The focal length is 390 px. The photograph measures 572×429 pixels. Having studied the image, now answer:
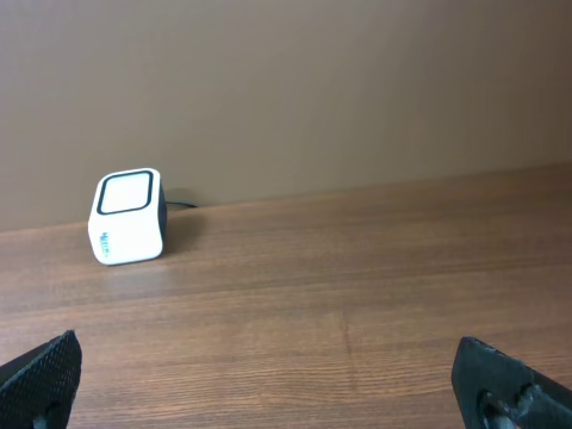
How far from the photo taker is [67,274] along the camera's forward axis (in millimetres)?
485

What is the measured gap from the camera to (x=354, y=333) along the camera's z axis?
351 mm

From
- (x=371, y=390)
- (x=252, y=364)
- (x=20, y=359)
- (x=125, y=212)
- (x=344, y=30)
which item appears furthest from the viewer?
(x=344, y=30)

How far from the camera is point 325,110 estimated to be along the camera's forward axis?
0.579m

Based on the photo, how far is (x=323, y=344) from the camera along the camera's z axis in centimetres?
34.1

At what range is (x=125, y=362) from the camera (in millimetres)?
341

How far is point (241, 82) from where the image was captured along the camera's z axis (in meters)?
0.552

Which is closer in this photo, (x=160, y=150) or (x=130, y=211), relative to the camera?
(x=130, y=211)

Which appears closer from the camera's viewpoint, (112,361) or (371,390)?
(371,390)

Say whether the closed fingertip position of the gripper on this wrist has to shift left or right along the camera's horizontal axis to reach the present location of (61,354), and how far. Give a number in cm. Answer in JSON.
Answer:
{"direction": "left", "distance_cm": 4.5}

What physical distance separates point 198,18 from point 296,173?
263mm

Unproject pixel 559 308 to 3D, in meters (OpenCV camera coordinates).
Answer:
(0.245, 0.084, 0.357)

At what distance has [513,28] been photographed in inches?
21.53

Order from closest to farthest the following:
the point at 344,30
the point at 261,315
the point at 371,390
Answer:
1. the point at 371,390
2. the point at 261,315
3. the point at 344,30

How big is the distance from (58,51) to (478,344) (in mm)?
611

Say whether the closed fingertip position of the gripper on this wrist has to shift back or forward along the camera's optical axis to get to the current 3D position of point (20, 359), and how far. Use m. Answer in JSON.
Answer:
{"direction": "back", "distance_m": 0.021}

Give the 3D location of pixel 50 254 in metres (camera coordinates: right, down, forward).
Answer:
(-0.338, 0.057, 0.535)

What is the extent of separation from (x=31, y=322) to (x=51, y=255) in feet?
0.509

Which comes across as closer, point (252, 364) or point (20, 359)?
point (20, 359)

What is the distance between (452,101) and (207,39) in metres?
0.368

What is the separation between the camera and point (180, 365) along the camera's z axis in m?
0.333

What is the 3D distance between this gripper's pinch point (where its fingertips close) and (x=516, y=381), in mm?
52

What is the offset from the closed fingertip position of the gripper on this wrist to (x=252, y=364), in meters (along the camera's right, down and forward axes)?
(-0.024, 0.093, 0.233)

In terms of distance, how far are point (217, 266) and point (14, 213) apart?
40.0 cm

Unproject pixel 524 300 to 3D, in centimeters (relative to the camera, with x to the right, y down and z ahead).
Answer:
(22.2, 8.0, 36.8)

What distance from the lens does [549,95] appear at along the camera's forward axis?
0.594m

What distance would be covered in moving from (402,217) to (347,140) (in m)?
0.151
